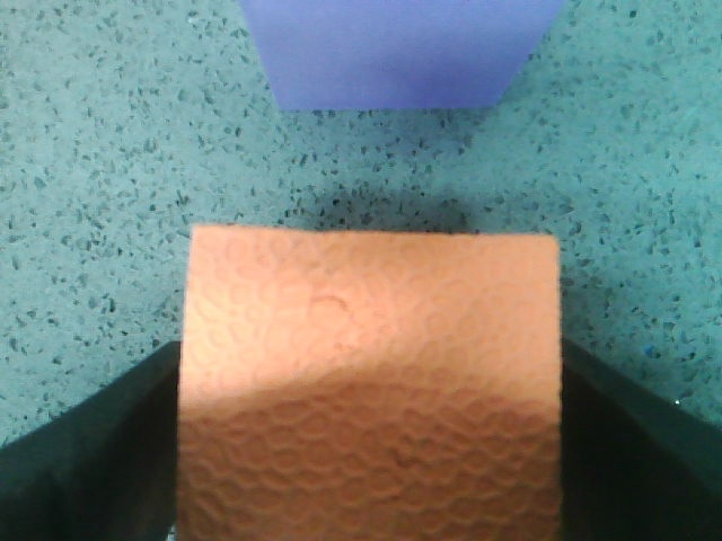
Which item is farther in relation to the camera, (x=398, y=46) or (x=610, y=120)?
(x=610, y=120)

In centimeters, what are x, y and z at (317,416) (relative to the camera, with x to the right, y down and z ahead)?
(-0.7, 2.6, 8.4)

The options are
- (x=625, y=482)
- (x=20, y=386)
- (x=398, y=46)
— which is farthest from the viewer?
(x=20, y=386)

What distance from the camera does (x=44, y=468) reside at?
0.064m

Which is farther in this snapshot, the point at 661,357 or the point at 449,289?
the point at 661,357

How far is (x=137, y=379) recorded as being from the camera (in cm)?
8.8

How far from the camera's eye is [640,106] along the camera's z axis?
15.6 cm

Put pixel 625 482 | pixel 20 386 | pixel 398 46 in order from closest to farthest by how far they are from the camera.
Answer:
pixel 625 482 → pixel 398 46 → pixel 20 386

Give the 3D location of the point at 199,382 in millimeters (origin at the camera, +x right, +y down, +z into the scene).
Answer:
(-25, 21, 86)

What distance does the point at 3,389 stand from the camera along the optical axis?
0.147 meters

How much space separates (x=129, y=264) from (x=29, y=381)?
0.130 feet

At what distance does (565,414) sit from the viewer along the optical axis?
9.2 cm

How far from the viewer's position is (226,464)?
8.3 cm

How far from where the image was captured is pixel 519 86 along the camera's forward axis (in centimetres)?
15.7

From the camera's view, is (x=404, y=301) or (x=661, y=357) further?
(x=661, y=357)

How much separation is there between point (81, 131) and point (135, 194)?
24mm

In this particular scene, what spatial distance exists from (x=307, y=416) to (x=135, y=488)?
0.026 meters

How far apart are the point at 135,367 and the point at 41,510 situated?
3.2 cm

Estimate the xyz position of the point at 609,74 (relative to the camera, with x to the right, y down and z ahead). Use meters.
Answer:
(0.070, -0.048, 0.157)

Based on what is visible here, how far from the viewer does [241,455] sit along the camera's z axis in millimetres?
83

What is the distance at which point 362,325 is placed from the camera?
0.087 metres

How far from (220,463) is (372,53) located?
8.6 cm
